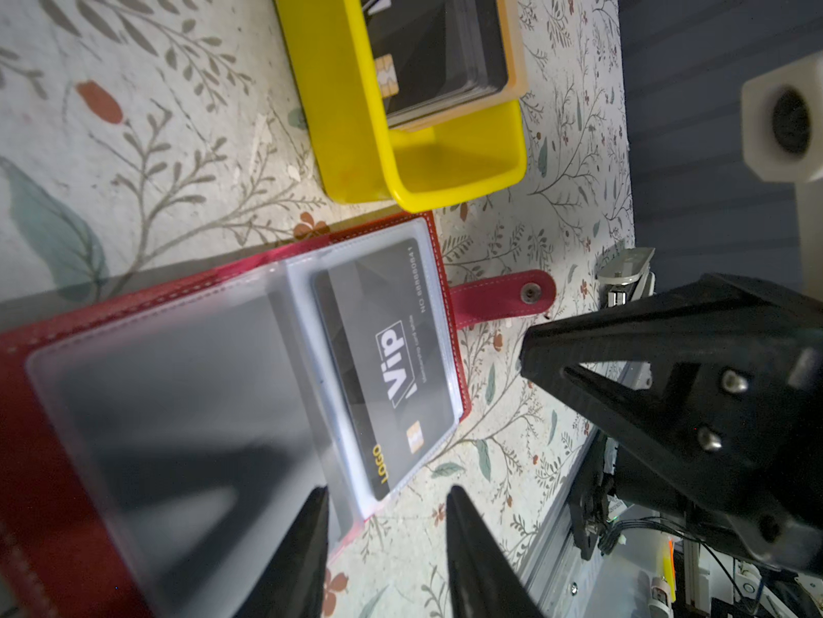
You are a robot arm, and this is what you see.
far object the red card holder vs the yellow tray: yellow tray
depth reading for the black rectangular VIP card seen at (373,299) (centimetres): 13.2
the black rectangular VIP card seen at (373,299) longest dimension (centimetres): 8.6
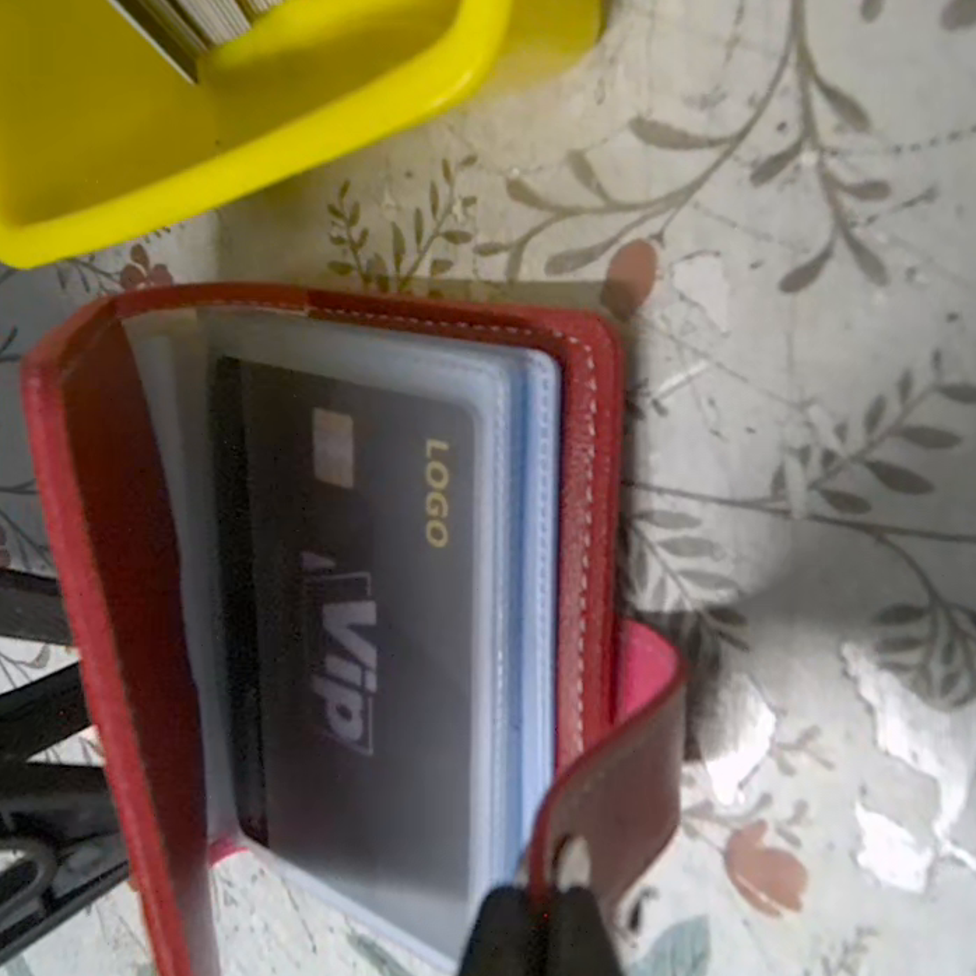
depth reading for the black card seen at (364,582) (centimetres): 14.1
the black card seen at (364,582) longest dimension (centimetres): 8.2
